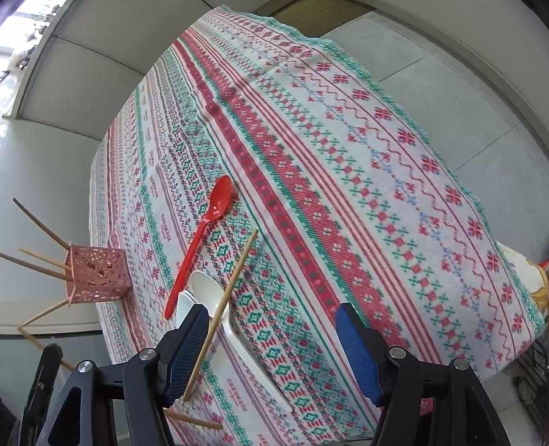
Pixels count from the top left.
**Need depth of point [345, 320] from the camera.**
0.102 m

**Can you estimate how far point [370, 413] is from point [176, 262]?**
0.260 m

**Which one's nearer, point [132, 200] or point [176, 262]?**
point [176, 262]

